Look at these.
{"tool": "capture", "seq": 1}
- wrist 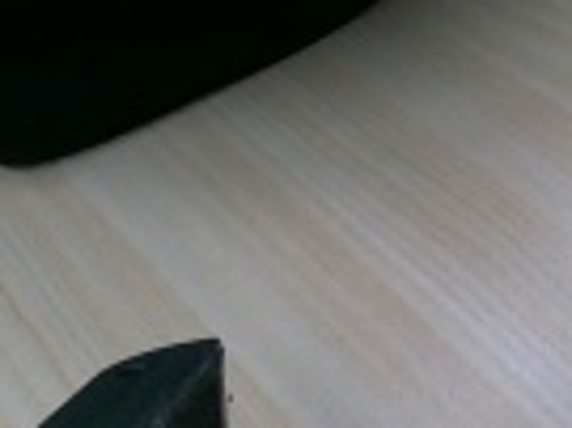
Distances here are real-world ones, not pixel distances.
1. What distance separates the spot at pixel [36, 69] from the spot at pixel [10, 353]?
5.8 cm
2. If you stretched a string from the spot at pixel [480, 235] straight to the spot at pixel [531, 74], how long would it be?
4.4 cm
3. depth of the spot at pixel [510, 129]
17.9 cm
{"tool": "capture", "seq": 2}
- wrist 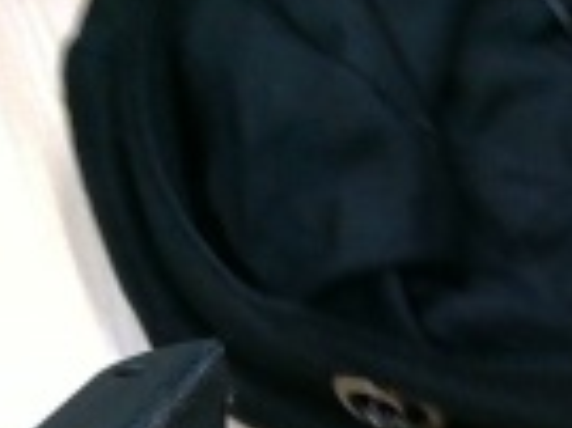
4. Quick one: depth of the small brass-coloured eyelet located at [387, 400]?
18.8 cm
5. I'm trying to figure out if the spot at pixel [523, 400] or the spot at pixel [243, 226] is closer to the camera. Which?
the spot at pixel [523, 400]
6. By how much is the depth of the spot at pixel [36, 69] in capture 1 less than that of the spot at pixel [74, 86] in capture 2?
7.0 cm
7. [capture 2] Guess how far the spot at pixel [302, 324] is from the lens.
19.8 cm
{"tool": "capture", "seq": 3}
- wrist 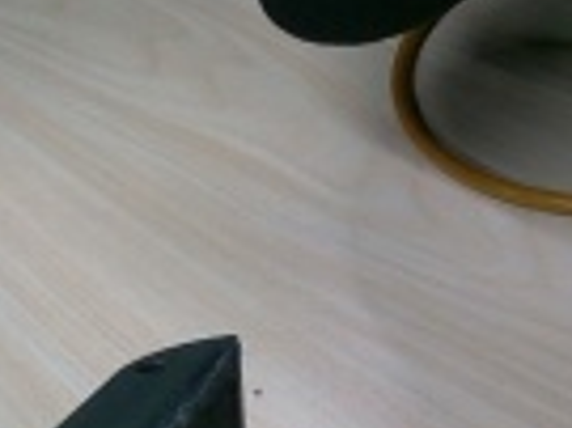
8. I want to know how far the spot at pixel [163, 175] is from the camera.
30.5 cm
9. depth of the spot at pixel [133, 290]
26.7 cm
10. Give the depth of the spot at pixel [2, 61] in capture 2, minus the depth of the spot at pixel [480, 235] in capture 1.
18.4 cm
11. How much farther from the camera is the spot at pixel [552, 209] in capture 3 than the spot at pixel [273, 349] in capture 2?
3.7 cm
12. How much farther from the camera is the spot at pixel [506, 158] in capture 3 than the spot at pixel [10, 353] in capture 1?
8.7 cm
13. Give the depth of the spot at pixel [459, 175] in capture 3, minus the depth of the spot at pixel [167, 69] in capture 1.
5.4 cm
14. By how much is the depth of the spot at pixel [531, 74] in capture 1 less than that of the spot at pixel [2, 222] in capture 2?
10.5 cm
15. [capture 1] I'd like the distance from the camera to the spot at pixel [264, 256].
17.3 cm
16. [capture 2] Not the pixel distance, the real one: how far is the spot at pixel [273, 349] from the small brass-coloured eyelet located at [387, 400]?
2.8 cm
